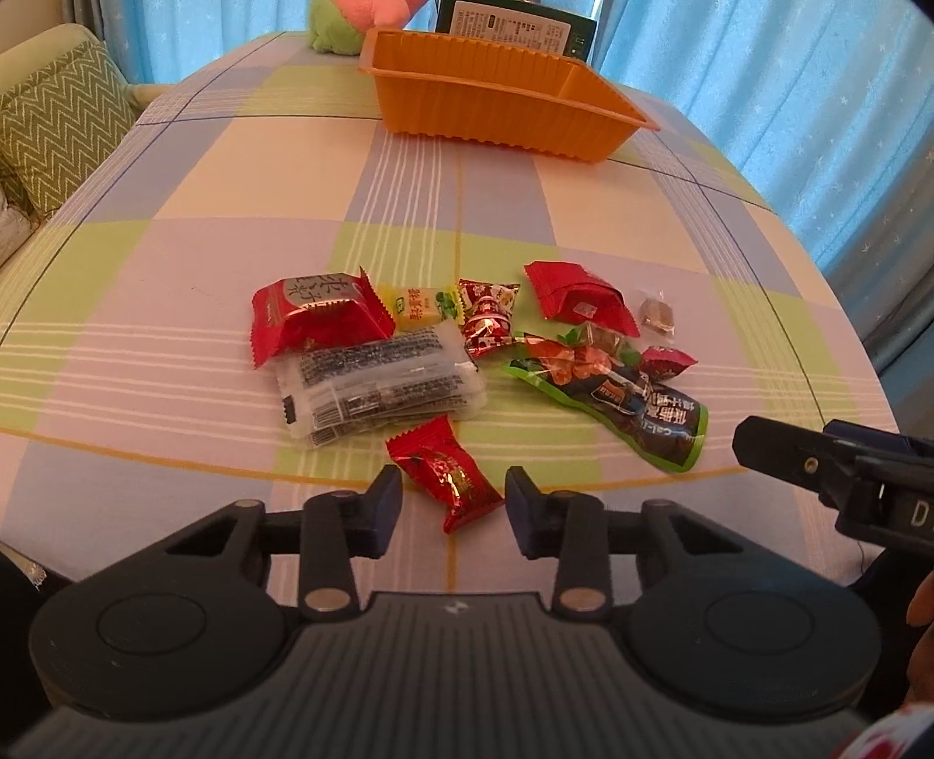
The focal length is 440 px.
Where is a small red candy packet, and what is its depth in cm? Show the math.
Position in the image: (446, 476)
Edge pixels: (413, 429), (475, 519)
Size in the image = sqrt((475 - 413)^2 + (519 - 429)^2) = 109 px
Real size: about 4.4 cm
Distance from the camera = focal length * real size / size in the image = 440 * 4.4 / 109 = 17.8 cm
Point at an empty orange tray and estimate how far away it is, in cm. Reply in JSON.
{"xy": [497, 98], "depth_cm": 30.1}
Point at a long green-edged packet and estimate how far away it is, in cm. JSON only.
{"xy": [635, 408], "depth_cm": 19.9}
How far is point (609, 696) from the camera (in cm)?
3.9
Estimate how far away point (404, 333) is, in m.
0.22
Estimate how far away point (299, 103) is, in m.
0.36
